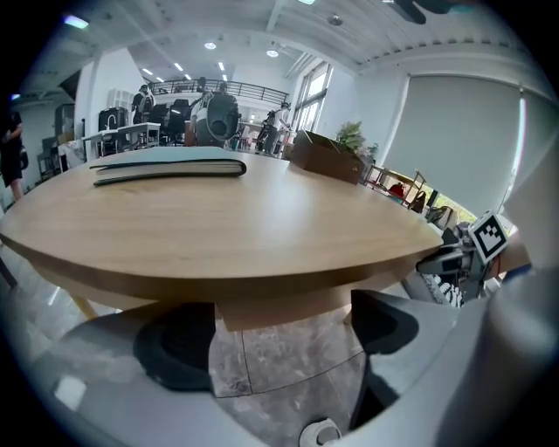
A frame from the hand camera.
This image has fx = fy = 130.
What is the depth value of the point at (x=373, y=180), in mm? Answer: Along the camera's viewing axis, the point at (x=373, y=180) is 1717 millimeters out.
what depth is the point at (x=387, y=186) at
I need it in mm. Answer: Seen from the camera, the point at (x=387, y=186) lies at a depth of 1699 millimeters.
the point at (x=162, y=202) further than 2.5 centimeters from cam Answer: Yep
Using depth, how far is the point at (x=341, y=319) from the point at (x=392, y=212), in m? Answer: The estimated distance from the point at (x=392, y=212) to the point at (x=341, y=319) is 0.471 meters.
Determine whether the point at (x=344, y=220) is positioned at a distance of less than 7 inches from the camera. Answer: Yep
